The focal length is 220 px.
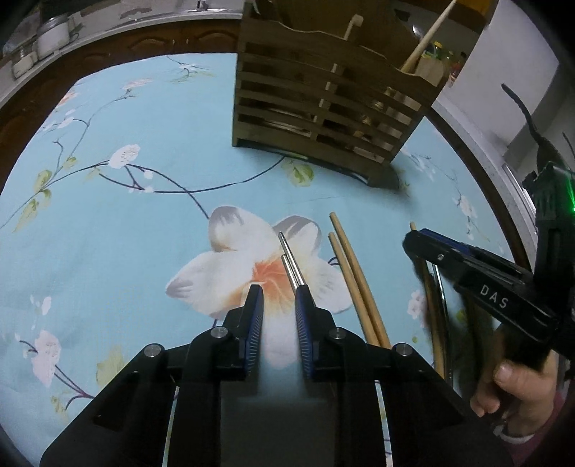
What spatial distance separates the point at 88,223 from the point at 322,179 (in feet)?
0.642

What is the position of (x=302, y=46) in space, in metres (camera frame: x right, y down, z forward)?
(0.016, -0.123, 0.104)

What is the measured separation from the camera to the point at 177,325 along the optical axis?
108 mm

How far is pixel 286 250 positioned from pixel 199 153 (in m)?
0.112

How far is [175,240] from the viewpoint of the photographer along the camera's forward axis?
132 mm

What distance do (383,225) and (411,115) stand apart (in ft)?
0.315

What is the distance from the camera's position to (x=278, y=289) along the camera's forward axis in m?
0.132

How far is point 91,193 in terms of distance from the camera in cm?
13.3

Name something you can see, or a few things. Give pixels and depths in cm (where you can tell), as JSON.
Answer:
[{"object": "slatted wooden utensil holder", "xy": [323, 119], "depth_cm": 15.2}, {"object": "wooden chopstick", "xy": [427, 36]}, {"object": "dark pan handle", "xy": [520, 108]}]

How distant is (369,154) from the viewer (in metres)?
0.175

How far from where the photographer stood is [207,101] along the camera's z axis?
219 millimetres

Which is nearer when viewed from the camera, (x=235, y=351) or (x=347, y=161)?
(x=235, y=351)

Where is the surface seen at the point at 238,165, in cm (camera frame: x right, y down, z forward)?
(-3.1, -5.8, 17.4)

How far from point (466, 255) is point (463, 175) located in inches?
11.76

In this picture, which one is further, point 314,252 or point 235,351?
point 314,252

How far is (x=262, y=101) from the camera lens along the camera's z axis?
6.01 inches

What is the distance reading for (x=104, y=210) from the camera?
0.130m
